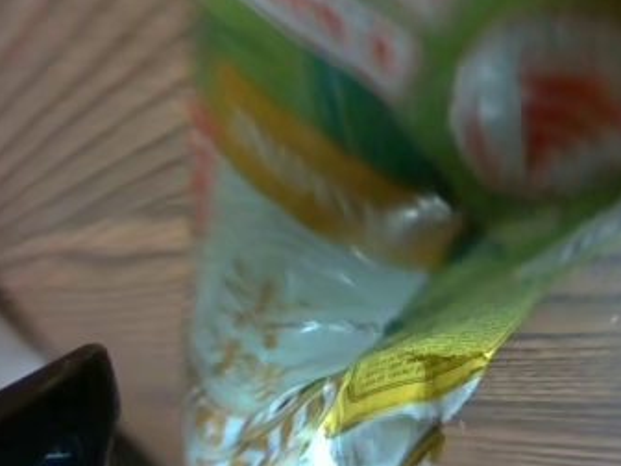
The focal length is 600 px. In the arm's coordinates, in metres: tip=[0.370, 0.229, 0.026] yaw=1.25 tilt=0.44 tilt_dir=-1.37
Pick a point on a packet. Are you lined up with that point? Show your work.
Packet: pixel (516, 6)
Where the gripper would land: (447, 273)
Error right in the picture: about 0.006 m
Error up in the picture: about 0.052 m
Picture right, in the arm's axes = (cos(yaw), sin(yaw)) = (cos(1.25), sin(1.25)) = (0.315, 0.949)
Picture up, in the arm's axes = (-sin(yaw), cos(yaw)) = (-0.949, 0.315)
Move = error right * picture right + error up * picture up = 0.006 * (0.315, 0.949) + 0.052 * (-0.949, 0.315) = (-0.047, 0.022) m
Goal = tip + move = (0.370, 0.229) + (-0.047, 0.022) = (0.323, 0.251) m
Length of the move = sqrt((-0.047)^2 + 0.022^2) = 0.052 m
Lined up (within 0.02 m)? 0.052 >= 0.02, so no
